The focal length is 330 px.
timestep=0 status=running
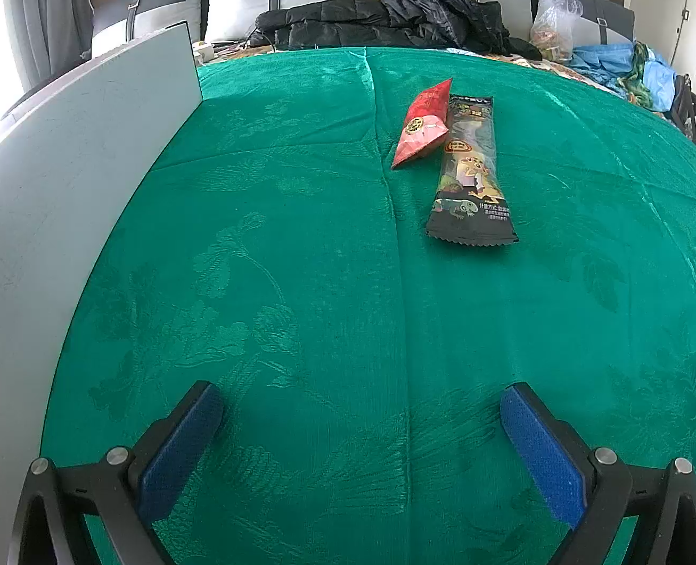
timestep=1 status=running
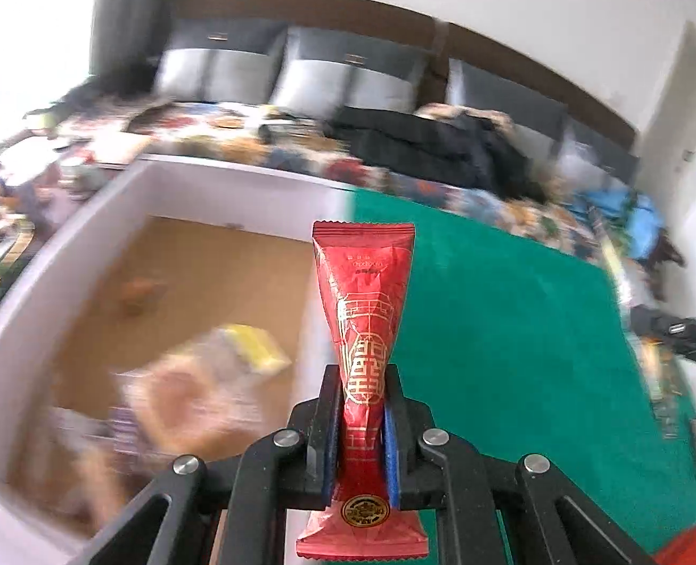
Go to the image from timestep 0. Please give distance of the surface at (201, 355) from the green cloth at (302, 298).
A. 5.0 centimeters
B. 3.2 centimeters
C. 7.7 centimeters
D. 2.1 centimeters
A. 5.0 centimeters
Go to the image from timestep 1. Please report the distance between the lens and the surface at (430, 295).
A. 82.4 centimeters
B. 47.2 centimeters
B. 47.2 centimeters
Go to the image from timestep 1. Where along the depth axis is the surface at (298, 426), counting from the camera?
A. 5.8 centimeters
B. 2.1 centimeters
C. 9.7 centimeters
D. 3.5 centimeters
C. 9.7 centimeters
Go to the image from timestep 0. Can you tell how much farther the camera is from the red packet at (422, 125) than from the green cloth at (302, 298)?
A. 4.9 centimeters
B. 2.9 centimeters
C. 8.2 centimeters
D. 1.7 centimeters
A. 4.9 centimeters
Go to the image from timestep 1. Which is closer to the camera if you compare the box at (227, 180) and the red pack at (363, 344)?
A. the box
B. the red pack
B. the red pack
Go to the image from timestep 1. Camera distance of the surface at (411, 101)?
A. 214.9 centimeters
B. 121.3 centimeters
B. 121.3 centimeters
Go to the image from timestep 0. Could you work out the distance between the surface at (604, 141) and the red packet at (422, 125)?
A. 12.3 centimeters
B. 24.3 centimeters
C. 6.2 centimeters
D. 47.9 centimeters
B. 24.3 centimeters
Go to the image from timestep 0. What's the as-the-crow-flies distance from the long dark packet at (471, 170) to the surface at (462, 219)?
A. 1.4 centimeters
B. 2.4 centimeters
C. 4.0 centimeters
C. 4.0 centimeters
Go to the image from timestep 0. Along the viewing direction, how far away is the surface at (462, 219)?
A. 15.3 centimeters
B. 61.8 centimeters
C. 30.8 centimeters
A. 15.3 centimeters
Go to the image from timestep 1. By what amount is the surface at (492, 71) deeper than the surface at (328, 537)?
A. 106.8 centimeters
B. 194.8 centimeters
A. 106.8 centimeters
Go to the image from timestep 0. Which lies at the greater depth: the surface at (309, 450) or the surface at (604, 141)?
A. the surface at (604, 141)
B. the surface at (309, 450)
A. the surface at (604, 141)
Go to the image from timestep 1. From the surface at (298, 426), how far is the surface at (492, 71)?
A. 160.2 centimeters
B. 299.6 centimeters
A. 160.2 centimeters
